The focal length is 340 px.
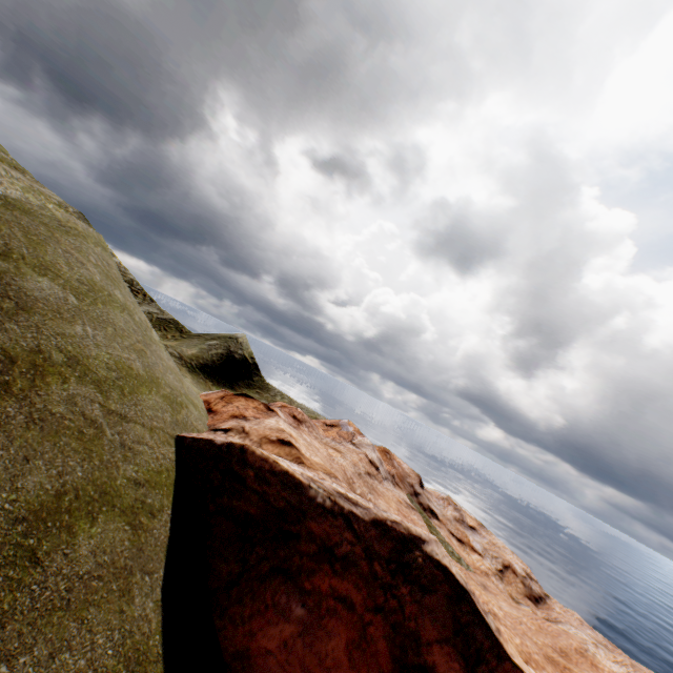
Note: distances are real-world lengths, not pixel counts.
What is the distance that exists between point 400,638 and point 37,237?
17648 mm

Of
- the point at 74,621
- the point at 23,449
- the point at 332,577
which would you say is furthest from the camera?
the point at 332,577

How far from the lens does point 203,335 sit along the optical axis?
114 ft

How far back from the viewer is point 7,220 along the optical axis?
418 inches

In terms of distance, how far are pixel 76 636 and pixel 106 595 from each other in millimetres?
824

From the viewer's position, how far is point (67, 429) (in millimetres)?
8445

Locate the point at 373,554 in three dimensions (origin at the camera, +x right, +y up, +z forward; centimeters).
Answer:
(126, -735, 1133)

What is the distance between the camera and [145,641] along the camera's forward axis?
7852 millimetres

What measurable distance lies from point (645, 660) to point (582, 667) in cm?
6408

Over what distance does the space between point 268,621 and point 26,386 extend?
30.2ft

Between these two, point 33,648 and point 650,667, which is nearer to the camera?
point 33,648

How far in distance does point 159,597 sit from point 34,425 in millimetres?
5311

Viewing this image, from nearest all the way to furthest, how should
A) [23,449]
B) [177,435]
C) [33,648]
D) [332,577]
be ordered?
[33,648], [23,449], [332,577], [177,435]

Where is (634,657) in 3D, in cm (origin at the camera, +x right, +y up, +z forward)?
(4970, -5355, 5609)

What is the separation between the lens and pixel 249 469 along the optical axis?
11.5 m

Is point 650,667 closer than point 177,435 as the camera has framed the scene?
No

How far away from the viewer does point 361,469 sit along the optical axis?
19938 millimetres

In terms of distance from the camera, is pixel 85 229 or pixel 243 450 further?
pixel 85 229

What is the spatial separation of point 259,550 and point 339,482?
14.1ft

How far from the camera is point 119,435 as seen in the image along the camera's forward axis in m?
9.71

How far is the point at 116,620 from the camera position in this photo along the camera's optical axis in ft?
24.6

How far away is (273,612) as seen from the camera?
10.0 meters

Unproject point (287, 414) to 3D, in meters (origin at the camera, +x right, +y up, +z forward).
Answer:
(-2.81, -4.51, 19.36)
